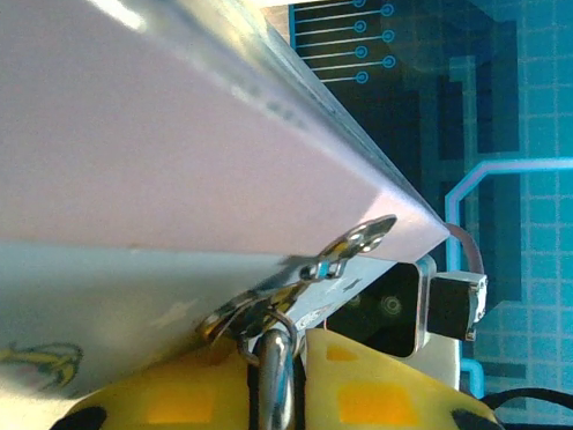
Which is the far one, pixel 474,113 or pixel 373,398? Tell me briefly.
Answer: Pixel 474,113 is the farther one.
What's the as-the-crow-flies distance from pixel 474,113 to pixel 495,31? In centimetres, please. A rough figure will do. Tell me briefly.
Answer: Around 11cm, point to point.
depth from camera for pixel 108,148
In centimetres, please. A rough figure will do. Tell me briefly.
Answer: About 4cm from the camera.
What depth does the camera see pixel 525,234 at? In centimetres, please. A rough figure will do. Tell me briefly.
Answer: 62cm or so.
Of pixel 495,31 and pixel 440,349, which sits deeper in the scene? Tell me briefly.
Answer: Probably pixel 495,31.
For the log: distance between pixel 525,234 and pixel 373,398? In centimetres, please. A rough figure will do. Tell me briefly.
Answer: About 63cm apart.
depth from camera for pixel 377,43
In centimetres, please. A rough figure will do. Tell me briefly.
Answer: Depth: 64cm.
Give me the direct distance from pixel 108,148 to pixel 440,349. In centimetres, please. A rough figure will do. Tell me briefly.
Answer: My estimate is 18cm.
